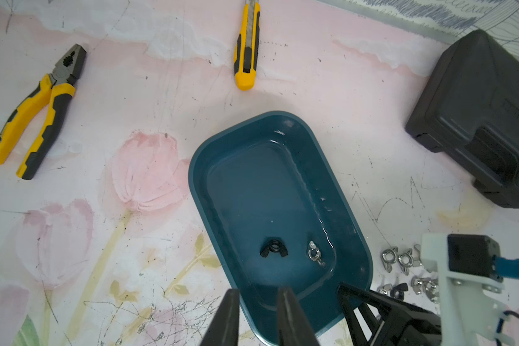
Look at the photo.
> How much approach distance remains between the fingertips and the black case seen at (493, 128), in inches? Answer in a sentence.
The black case seen at (493, 128) lies ahead of the gripper tips, along the gripper axis, by 10.0 inches.
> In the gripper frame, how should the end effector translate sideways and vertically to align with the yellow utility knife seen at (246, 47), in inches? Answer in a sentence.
To line the gripper up with the yellow utility knife seen at (246, 47) in its own frame, it should move 0.7 inches left and 4.5 inches up.
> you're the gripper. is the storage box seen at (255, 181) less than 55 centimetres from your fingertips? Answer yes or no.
Yes
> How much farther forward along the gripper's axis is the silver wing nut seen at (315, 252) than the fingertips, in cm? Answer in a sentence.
The silver wing nut seen at (315, 252) lies ahead of the gripper tips, along the gripper axis, by 17.0 centimetres.
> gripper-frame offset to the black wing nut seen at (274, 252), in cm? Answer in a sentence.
Using the gripper's own axes, the move from the fingertips to the black wing nut seen at (274, 252) is 2.3 centimetres right, 13.3 centimetres down and 16.4 centimetres forward.
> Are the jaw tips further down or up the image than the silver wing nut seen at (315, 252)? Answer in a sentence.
In the image, the jaw tips appear further down.
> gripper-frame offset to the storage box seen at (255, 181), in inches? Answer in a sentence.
The TCP reaches the storage box seen at (255, 181) after a tool-frame translation of 0.2 inches left, 2.0 inches down and 8.5 inches forward.
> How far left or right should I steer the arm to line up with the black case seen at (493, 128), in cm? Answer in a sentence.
The left/right displacement of the black case seen at (493, 128) relative to the tool tip is 35.6 centimetres right.
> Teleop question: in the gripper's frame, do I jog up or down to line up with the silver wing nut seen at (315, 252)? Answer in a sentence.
In gripper coordinates, the vertical direction toward the silver wing nut seen at (315, 252) is down.
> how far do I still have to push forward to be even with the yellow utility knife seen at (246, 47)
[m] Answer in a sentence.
The yellow utility knife seen at (246, 47) lies ahead of the gripper tips, along the gripper axis, by 0.309 metres.
